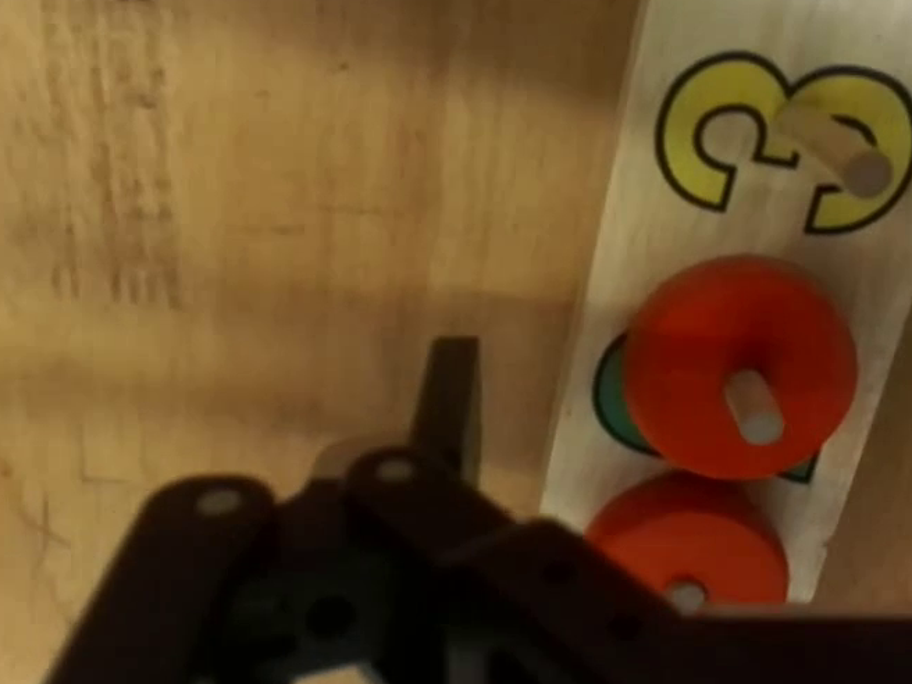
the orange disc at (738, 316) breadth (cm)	3.7
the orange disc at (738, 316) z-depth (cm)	16.2
